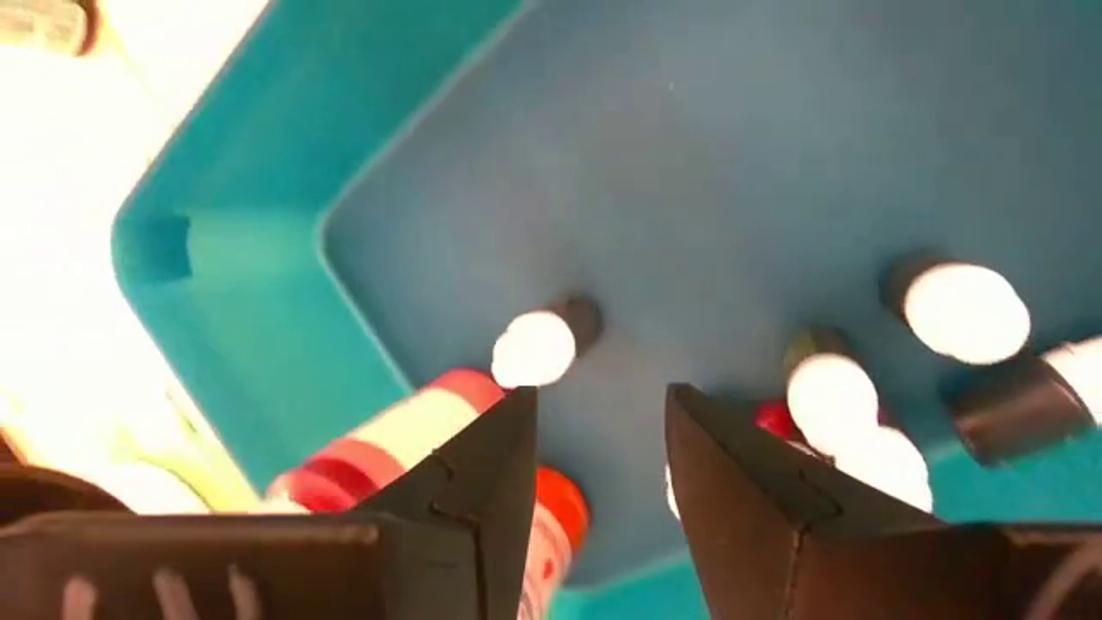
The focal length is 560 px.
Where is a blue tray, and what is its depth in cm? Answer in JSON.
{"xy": [441, 162], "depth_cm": 17.6}
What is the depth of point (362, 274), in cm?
19.8
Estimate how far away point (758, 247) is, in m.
0.148
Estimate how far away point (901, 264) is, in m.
0.137
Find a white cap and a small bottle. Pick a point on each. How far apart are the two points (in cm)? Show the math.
White cap: pixel (966, 310), depth ≈ 10.2 cm
Small bottle: pixel (1030, 407), depth ≈ 12.3 cm
Gap in the image plane ≈ 3.7 cm
Depth gap = 12.3 − 10.2 = 2.1 cm
Total distance = √(gap in the image plane² + depth gap²) = √(3.7² + 2.1²) = 4.3 cm
